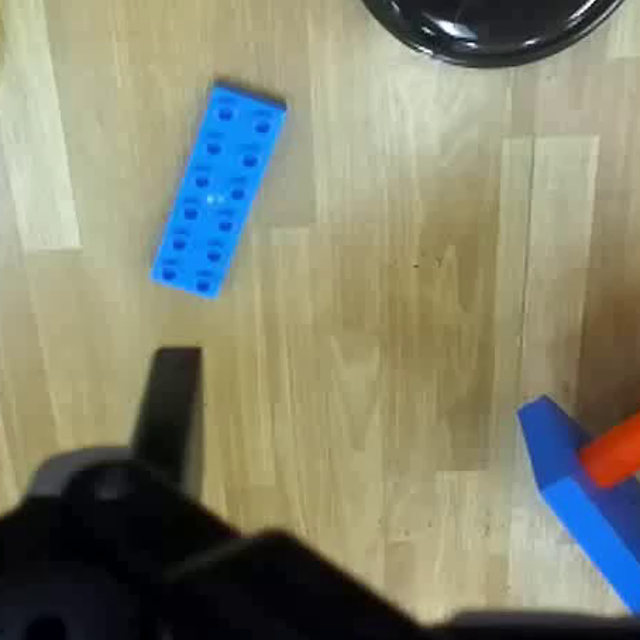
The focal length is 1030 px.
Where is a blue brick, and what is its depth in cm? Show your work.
Position in the image: (244, 120)
Edges: (182, 180), (251, 203)
Size in the image = sqrt((251 - 182)**2 + (203 - 180)**2) = 73 px
Actual size ~ 3.1 cm
Depth = focal length * actual size / size in the image = 1030 * 3.1 / 73 = 43.7 cm
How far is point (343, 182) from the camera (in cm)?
45.4
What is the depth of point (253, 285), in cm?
48.0
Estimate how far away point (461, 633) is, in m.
0.095
